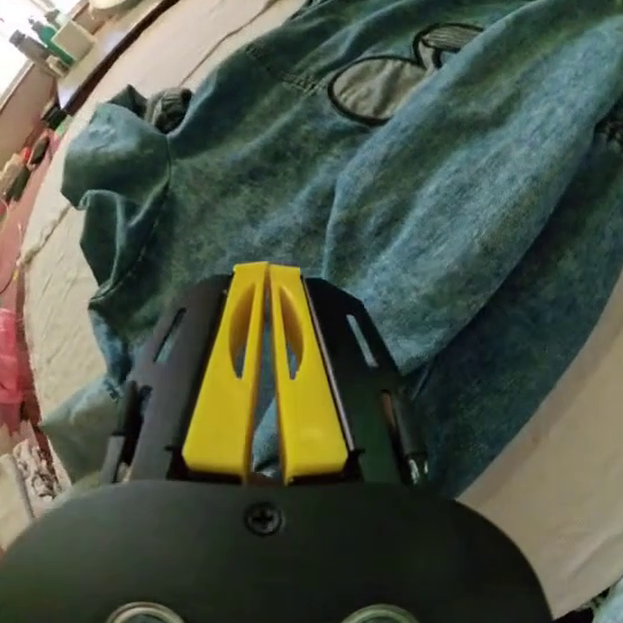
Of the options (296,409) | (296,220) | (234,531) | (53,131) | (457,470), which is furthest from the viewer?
(53,131)

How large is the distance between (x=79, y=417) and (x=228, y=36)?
0.579 meters

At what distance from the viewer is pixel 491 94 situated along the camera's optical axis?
19.4 cm

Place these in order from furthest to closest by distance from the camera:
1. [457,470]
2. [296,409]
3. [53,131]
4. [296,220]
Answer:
[53,131] → [296,220] → [457,470] → [296,409]

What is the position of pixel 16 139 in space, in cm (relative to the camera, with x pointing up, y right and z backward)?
(77.0, -136.6, -93.4)

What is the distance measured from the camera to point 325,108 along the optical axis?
26.1cm

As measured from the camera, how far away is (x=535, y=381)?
0.165 m

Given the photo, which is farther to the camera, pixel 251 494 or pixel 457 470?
pixel 457 470

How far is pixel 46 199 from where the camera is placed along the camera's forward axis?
0.510 meters

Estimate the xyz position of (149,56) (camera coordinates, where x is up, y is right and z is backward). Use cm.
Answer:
(55.2, -34.4, -49.7)

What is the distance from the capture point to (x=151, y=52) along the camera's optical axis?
502 millimetres

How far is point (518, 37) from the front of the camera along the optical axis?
0.187 meters

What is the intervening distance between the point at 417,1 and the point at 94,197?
434 millimetres

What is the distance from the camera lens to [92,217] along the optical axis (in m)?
0.289

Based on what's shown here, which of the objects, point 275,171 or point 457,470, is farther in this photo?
point 275,171

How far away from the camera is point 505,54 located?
7.58 inches

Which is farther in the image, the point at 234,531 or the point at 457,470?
the point at 457,470

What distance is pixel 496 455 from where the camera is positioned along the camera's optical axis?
0.172 metres

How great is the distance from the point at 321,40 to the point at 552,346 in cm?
37.7

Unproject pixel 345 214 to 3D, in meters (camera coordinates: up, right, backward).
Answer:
(0.068, 0.025, -0.220)

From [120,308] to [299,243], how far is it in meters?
0.193

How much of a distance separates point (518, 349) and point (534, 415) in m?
0.048
